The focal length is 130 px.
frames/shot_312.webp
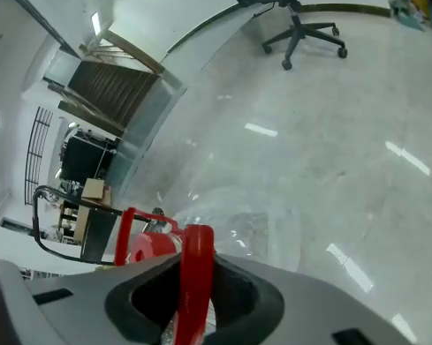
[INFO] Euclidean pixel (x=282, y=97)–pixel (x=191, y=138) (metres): 0.679
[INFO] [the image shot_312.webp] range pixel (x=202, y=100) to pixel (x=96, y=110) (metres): 3.209
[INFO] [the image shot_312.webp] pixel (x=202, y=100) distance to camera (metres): 0.949
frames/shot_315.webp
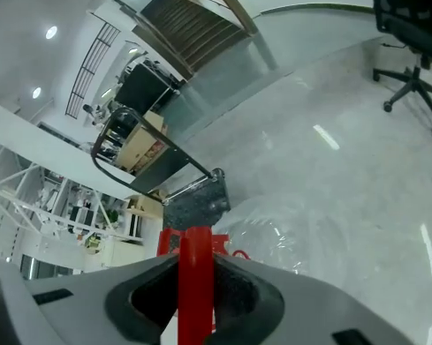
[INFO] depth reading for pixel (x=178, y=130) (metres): 1.323
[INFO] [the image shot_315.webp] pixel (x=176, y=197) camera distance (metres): 1.017
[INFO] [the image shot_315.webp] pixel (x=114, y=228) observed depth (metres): 1.296
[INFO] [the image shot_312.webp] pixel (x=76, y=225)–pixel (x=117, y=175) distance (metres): 0.730
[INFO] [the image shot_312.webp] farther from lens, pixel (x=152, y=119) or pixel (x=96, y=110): pixel (x=96, y=110)
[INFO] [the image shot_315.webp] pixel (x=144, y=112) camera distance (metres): 2.151
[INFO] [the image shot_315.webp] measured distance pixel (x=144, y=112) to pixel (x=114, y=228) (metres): 1.998
